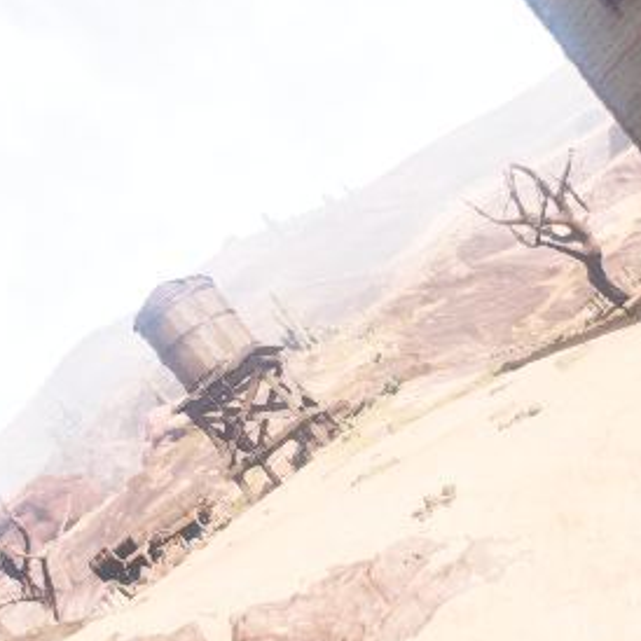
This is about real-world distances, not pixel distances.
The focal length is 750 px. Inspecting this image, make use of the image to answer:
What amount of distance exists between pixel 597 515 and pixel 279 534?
24.4 feet

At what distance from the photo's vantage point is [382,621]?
768 cm

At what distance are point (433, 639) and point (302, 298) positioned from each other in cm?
6815

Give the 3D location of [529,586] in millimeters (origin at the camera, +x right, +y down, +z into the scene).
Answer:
(1955, 2486, 6600)

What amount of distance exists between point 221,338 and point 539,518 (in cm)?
1580

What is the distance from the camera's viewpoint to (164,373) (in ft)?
244

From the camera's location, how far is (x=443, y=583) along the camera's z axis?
24.7ft

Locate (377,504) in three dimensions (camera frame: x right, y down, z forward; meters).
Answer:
(0.89, 2.72, 10.90)

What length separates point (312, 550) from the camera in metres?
9.82

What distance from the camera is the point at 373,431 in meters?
21.0

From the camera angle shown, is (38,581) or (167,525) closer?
(167,525)

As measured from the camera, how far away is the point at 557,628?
5.52 m

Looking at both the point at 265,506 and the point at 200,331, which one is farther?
the point at 200,331

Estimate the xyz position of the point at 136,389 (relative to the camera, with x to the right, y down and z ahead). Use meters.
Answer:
(-16.37, 6.80, 75.27)

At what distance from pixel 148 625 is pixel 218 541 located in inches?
398

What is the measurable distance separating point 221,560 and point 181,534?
906 centimetres

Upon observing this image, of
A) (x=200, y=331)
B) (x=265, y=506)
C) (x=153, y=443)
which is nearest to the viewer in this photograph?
(x=265, y=506)

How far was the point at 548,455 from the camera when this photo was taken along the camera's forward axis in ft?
27.8

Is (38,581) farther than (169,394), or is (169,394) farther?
(169,394)

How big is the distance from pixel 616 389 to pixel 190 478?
1092 inches

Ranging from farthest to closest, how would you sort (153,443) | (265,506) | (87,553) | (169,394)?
(169,394) > (153,443) > (87,553) > (265,506)

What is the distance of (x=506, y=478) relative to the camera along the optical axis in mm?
8602

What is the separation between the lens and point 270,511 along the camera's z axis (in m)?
19.1
